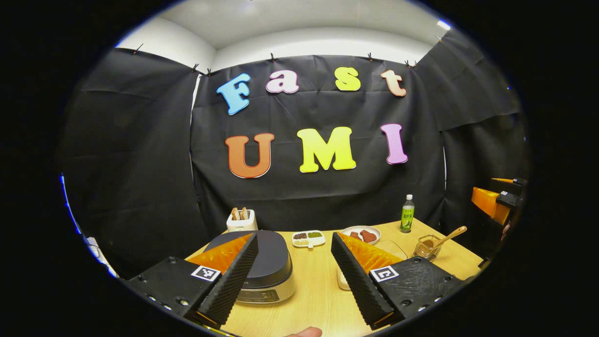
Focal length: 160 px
What distance separates the plate at pixel [361, 234] from the camera, in millimetres? Number only. Answer: 615
Figure out whether the white toaster at pixel [241, 224] or the spot at [316, 178] is nearer the camera. Answer: white toaster at pixel [241, 224]
am i right that the small divided tray at pixel [308, 238] is further from camera than the spot at [281, 205]
(yes/no) Answer: no
